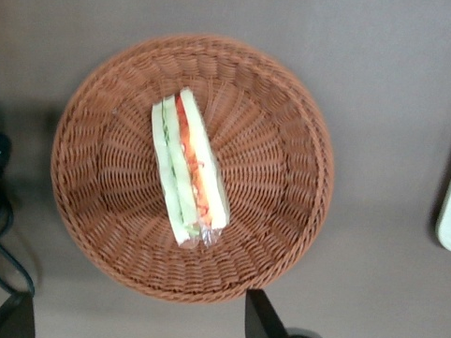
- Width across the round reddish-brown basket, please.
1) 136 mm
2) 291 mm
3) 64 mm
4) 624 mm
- 2)
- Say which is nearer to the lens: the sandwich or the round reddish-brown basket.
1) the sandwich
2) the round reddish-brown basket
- 1)
